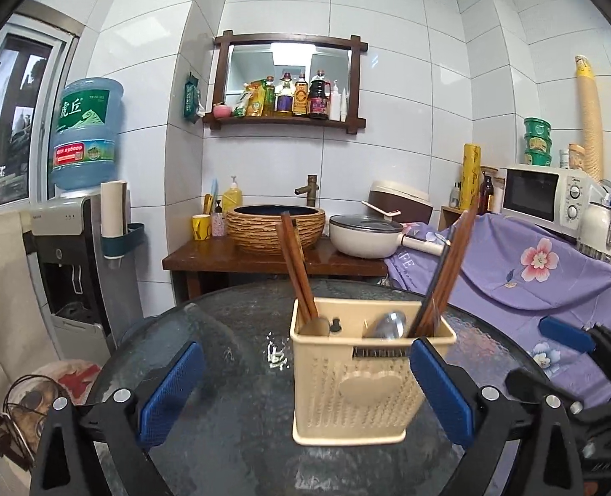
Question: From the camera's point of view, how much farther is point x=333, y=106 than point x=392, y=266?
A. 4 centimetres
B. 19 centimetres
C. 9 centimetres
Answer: B

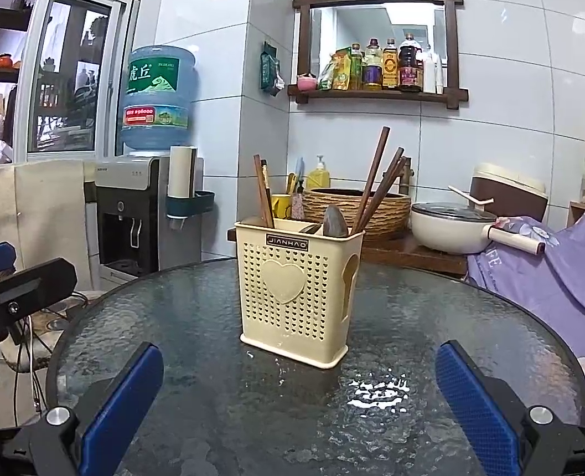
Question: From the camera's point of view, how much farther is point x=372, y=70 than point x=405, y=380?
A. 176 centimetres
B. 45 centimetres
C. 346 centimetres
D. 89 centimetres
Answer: D

